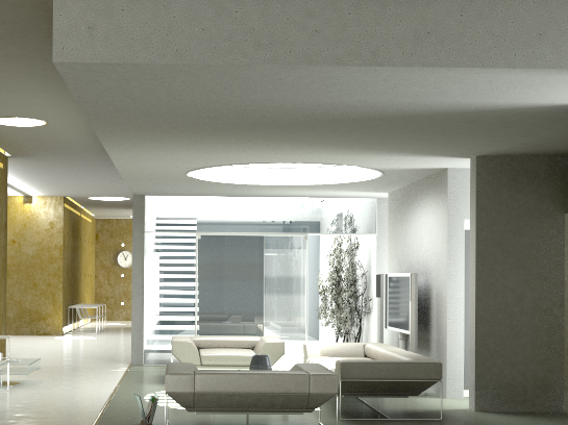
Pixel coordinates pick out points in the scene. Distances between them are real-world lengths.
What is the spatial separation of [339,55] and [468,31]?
0.82m

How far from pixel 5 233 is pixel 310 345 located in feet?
18.7

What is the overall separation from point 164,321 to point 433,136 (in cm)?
708

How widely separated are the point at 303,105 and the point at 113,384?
5906mm

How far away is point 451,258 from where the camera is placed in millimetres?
11002

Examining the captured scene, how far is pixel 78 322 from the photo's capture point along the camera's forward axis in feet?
82.0

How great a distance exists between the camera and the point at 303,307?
14.7 metres

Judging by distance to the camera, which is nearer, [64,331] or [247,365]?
[247,365]

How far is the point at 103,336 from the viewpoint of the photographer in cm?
2112

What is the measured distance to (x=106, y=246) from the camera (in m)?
29.4

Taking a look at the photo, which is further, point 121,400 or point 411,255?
point 411,255

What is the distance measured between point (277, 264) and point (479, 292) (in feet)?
17.2

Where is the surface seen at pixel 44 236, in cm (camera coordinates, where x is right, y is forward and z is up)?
(-563, 2139, -57)

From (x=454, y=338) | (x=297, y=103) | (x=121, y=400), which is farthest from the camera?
(x=454, y=338)

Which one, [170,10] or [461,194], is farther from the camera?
[461,194]

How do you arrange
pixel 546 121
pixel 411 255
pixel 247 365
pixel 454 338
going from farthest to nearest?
1. pixel 411 255
2. pixel 247 365
3. pixel 454 338
4. pixel 546 121

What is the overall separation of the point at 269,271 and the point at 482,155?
5447 millimetres

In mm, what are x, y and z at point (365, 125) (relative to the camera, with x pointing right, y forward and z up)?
(689, 8054, 739)

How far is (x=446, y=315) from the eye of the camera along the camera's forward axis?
10967 millimetres

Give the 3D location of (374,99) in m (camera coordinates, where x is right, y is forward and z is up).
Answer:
(0.66, 6.91, 0.82)

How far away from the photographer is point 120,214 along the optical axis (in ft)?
90.2

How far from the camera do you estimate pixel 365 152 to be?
32.0ft

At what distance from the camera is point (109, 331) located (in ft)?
76.1
